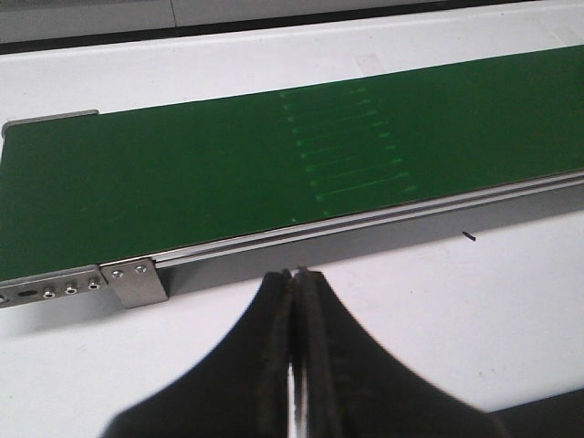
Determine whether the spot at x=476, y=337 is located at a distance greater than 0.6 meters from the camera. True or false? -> false
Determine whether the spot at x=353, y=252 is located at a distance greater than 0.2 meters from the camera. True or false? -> true
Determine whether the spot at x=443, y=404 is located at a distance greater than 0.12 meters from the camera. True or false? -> false
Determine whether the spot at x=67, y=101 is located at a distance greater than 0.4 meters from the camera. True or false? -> true
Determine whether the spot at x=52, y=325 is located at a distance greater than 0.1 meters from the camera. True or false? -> true
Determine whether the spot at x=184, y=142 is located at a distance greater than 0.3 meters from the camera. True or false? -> true
